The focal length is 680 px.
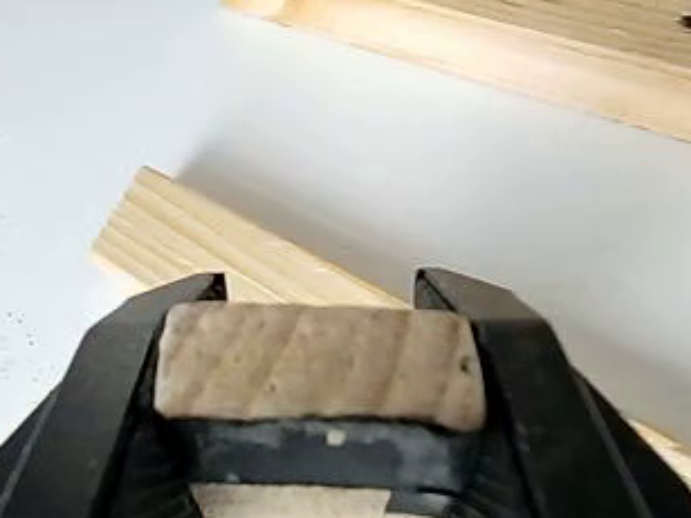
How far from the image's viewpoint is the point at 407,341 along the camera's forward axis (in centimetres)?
7.1

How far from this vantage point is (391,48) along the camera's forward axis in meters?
0.241

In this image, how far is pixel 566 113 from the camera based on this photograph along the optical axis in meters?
0.223

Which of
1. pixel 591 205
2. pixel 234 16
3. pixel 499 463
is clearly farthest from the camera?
pixel 234 16

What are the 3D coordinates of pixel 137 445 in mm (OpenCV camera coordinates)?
(-19, 17, 63)

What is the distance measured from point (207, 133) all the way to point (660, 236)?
5.86 inches

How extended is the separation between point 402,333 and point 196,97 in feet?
0.651

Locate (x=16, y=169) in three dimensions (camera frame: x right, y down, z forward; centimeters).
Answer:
(-12.2, -3.3, 24.5)

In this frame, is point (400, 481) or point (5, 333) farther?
point (5, 333)

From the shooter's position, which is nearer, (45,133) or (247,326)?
(247,326)

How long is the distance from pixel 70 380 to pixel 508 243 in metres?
0.156

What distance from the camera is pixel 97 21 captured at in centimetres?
27.7

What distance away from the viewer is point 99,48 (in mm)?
269

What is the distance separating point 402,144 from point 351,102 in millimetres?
27

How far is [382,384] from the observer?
0.068m

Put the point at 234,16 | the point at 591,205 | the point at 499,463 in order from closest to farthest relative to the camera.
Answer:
the point at 499,463
the point at 591,205
the point at 234,16

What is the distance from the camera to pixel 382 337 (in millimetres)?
72

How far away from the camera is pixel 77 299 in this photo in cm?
21.5

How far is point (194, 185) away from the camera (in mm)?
229

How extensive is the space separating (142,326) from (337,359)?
0.023 metres

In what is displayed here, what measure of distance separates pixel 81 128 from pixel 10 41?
0.068 meters

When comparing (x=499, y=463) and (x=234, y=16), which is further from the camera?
(x=234, y=16)

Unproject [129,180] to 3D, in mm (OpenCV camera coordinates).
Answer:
(-76, -28, 234)
